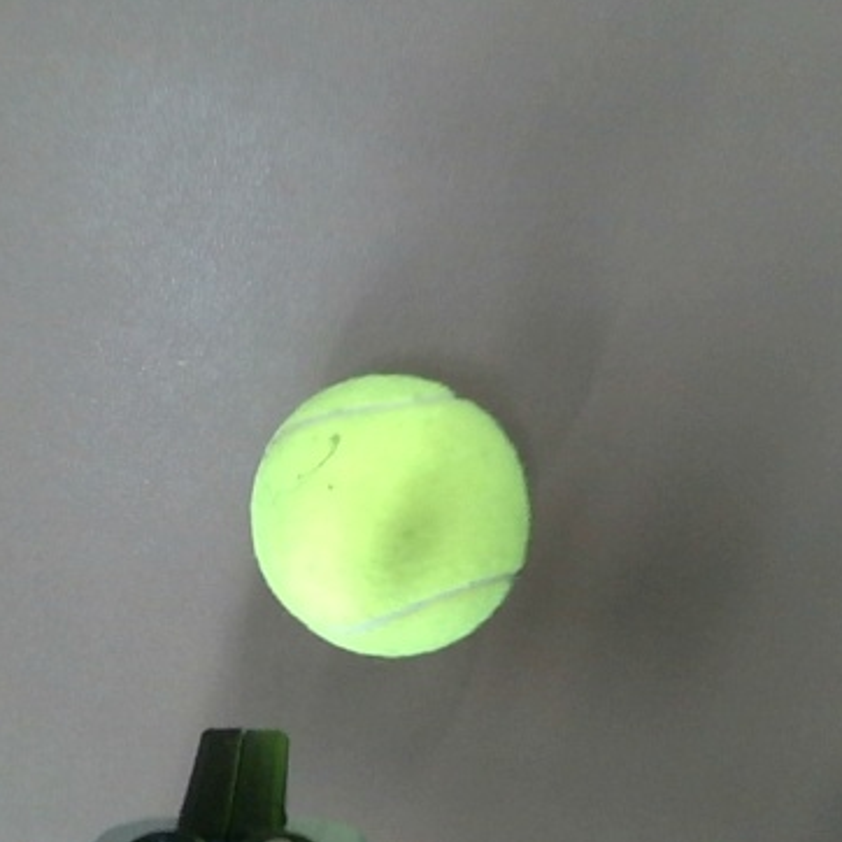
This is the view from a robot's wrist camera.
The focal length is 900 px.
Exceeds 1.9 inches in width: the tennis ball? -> yes
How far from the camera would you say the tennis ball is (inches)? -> approx. 8.0 inches
